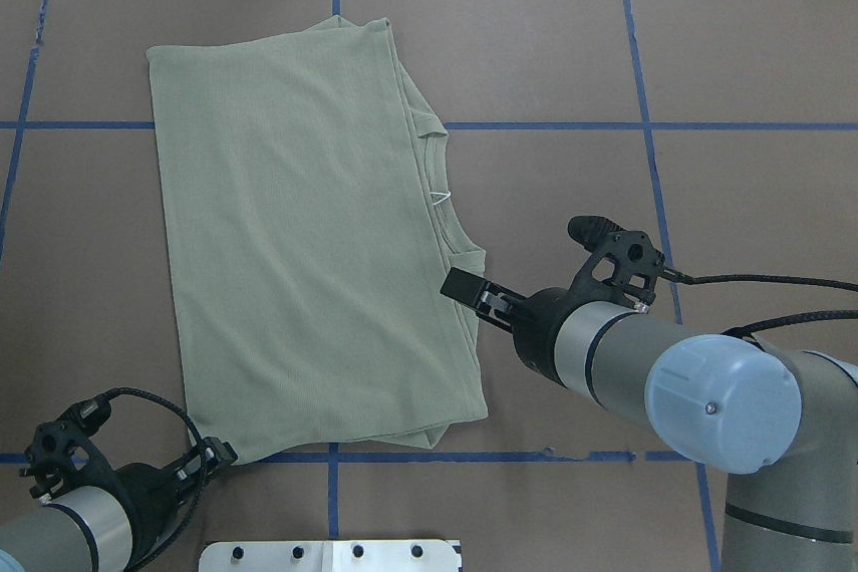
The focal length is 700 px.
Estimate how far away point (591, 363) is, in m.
0.490
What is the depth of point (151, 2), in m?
0.967
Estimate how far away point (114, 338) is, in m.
0.799
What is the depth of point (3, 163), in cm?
87.4
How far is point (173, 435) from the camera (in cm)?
76.6
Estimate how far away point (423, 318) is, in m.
0.813
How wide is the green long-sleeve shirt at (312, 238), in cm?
34.1
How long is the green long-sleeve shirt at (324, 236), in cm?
52.8
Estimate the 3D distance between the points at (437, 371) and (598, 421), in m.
0.186
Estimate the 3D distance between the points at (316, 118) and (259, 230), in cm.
16.4
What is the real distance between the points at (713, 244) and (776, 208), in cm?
9.4
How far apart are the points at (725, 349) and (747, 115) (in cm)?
60.5
